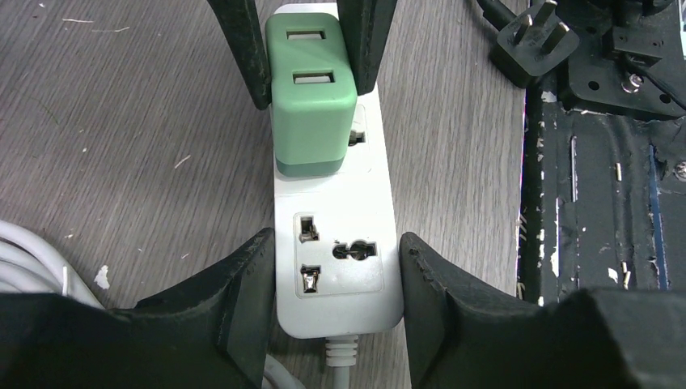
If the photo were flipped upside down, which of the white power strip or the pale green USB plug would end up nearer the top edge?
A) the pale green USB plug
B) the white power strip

B)

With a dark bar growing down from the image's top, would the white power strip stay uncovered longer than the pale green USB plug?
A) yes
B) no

A)

